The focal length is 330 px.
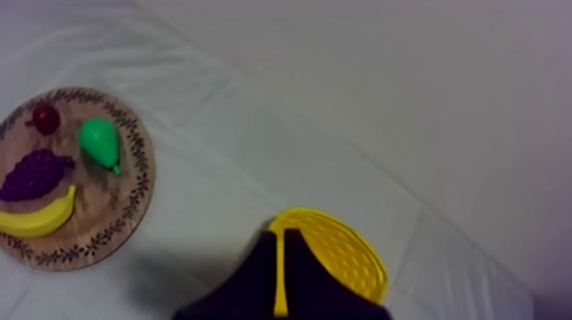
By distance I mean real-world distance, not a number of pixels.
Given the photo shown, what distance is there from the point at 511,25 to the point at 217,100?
1.566 ft

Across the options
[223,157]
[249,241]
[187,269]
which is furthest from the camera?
[223,157]

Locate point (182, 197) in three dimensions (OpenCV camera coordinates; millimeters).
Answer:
(-162, 53, 456)

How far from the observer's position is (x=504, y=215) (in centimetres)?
53.8

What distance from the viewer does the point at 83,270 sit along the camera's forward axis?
1.184 feet

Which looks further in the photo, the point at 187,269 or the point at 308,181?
the point at 308,181

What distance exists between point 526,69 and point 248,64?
47.0 centimetres

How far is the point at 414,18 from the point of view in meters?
0.422

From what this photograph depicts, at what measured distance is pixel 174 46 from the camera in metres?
0.560

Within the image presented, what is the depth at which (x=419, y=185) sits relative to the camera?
1.945 feet

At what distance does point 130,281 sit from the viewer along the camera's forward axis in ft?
1.251

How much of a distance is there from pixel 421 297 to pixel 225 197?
0.381 m

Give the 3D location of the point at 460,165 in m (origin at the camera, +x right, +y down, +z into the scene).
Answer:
(0.288, 0.008, 0.524)

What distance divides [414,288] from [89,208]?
0.539 meters

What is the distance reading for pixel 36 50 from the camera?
45.3 cm

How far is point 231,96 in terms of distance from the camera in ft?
1.827

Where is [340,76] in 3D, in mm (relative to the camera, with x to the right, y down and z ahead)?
(75, -139, 525)

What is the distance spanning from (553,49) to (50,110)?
74.8 cm

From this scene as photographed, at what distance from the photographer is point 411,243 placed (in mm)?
561

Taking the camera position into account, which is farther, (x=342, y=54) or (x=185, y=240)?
(x=342, y=54)

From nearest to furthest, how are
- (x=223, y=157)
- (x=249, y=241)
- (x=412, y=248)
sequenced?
(x=249, y=241) < (x=223, y=157) < (x=412, y=248)

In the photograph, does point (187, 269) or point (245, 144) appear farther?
point (245, 144)

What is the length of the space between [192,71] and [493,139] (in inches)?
20.67
